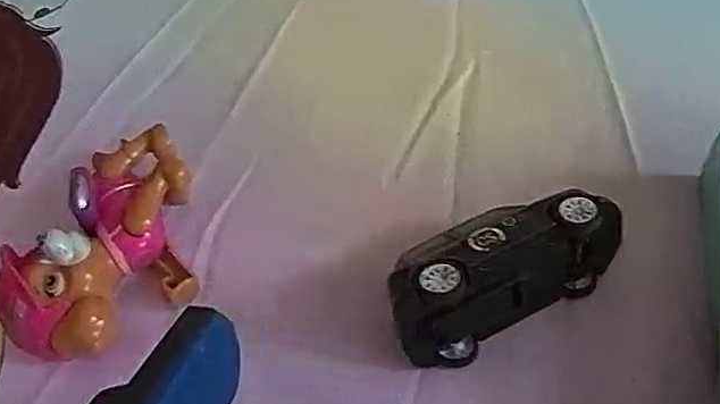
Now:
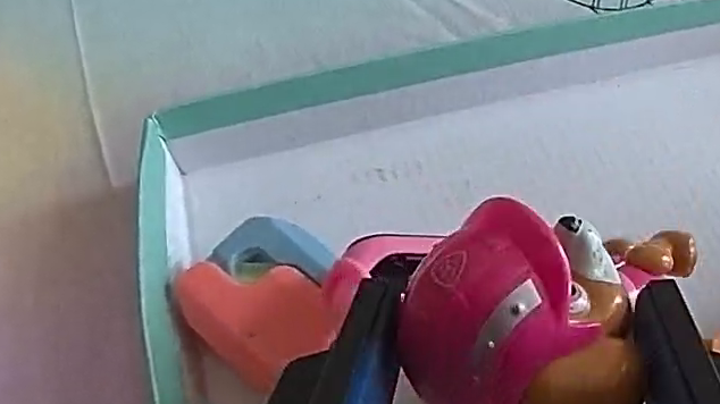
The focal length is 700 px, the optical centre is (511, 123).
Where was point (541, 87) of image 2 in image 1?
out of view
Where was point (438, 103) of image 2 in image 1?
out of view
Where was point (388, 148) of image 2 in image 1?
out of view
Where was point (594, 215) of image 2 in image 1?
out of view
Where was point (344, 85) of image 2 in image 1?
out of view
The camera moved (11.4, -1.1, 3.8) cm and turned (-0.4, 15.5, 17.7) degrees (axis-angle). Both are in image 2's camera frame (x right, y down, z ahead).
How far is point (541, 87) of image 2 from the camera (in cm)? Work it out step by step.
In image 1: out of view, so can't triangulate
Depth by eye ≈ 24.4 cm
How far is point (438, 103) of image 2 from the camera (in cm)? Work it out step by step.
In image 1: out of view, so can't triangulate
Depth by eye ≈ 23.2 cm
